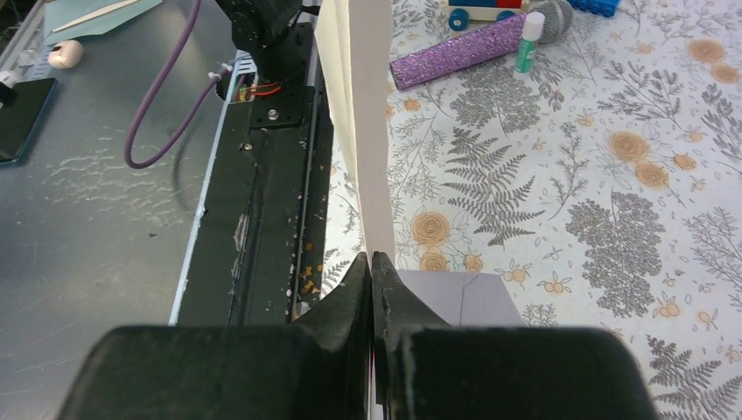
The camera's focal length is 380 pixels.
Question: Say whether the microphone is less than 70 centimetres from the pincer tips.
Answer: Yes.

